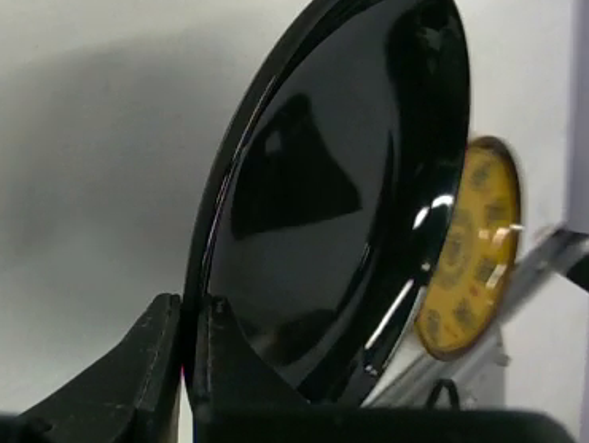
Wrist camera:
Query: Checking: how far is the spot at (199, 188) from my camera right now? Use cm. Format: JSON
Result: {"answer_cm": 25.2}
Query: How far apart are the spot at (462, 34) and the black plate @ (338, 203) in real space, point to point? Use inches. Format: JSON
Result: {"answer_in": 2.7}
